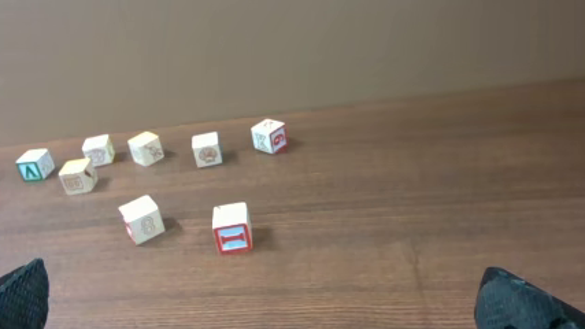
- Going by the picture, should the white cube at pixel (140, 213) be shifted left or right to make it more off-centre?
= left
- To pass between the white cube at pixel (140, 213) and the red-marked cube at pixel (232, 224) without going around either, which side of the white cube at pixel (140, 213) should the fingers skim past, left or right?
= right
